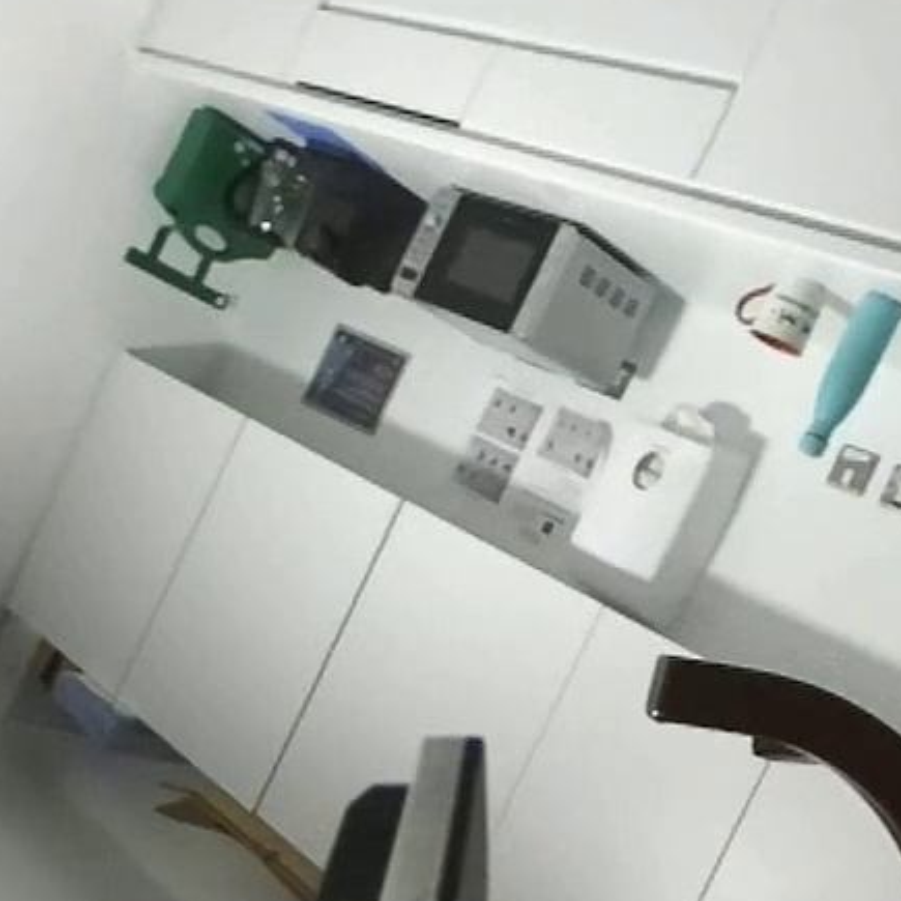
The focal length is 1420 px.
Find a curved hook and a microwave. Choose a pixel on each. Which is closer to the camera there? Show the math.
Curved hook: pixel (711, 696), depth ≈ 36.3 cm
Microwave: pixel (508, 268), depth ≈ 278.0 cm
Compare the depths: 36.3 < 278.0
Closer: curved hook
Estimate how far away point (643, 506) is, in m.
2.81
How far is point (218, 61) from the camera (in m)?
3.18
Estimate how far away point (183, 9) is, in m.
3.31
